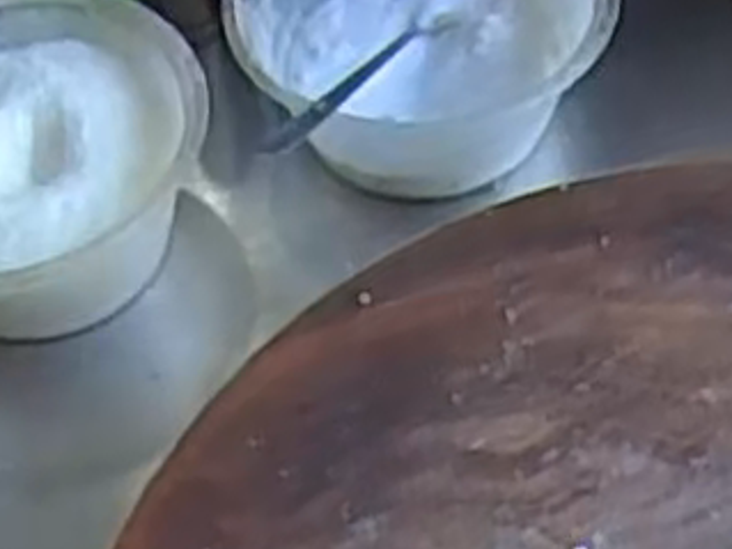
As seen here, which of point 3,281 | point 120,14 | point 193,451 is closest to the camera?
point 193,451

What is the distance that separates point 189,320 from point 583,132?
207 mm

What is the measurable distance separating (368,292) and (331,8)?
208mm

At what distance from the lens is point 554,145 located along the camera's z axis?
2.383 feet

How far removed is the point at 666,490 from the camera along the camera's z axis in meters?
0.514

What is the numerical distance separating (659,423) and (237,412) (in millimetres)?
145

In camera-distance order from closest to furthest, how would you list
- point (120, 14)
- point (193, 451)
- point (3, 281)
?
point (193, 451)
point (3, 281)
point (120, 14)

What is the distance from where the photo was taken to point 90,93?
0.669 metres

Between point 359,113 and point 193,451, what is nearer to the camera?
point 193,451

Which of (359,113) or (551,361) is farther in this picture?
(359,113)

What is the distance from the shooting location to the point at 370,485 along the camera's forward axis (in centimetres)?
51.8

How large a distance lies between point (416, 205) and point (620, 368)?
18.2 cm

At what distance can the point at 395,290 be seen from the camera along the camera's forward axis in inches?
22.34

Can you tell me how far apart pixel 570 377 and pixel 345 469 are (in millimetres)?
86

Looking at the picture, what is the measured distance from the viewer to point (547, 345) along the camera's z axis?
54.9 cm

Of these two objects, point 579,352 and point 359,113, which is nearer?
point 579,352

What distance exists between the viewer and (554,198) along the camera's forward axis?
591mm

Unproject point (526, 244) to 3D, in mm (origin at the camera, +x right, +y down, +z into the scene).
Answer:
(59, -11, 578)

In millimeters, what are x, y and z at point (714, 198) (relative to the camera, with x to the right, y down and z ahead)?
(131, -28, 586)

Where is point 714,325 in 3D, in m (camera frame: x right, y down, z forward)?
(0.123, 0.018, 0.549)

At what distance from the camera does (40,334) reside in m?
0.673

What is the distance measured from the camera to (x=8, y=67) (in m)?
0.690

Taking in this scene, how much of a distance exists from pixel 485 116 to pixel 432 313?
158mm
